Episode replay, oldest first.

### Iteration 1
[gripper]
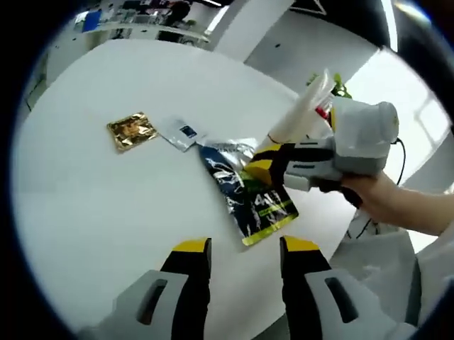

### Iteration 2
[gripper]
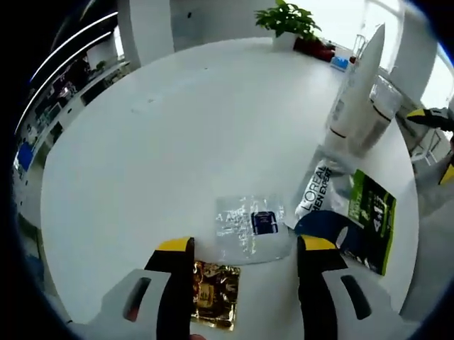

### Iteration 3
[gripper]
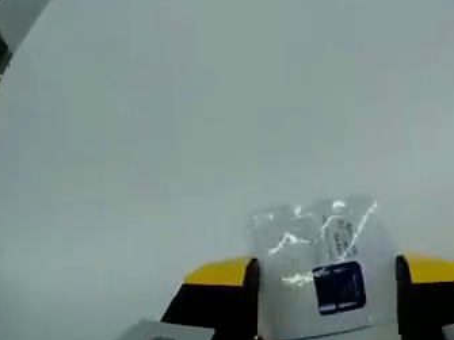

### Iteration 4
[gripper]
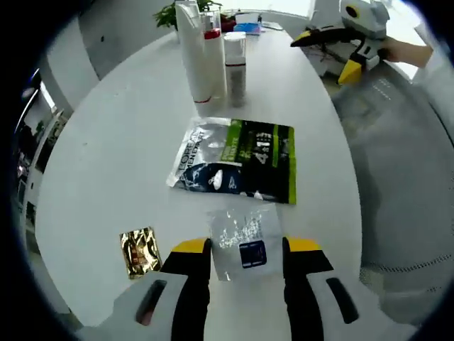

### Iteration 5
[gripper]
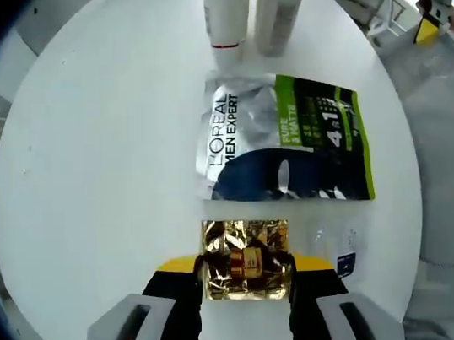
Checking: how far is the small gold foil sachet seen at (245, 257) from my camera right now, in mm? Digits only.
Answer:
118
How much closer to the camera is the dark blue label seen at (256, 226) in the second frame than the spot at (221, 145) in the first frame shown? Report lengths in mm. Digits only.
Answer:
98
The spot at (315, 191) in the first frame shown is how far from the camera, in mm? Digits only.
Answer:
300
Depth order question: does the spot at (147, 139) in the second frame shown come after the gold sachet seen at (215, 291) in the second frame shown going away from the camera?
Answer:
yes
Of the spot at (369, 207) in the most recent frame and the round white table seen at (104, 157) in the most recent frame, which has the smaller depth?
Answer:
spot at (369, 207) in the most recent frame
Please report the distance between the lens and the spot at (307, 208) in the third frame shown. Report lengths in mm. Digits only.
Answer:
136
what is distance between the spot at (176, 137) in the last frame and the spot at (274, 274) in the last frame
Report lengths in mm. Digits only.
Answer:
130
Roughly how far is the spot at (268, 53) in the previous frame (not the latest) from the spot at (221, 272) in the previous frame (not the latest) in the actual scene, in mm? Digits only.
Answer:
552
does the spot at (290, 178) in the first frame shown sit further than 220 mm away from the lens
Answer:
no
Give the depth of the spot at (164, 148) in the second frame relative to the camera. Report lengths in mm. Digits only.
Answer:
179
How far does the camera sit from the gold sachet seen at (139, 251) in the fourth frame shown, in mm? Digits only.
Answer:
138
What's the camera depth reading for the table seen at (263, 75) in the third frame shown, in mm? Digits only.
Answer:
181
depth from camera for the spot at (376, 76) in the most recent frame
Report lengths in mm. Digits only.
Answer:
157
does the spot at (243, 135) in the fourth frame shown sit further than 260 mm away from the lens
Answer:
no
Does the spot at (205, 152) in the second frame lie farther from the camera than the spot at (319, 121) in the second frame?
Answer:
no
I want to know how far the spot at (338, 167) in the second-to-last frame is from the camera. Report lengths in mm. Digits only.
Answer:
185
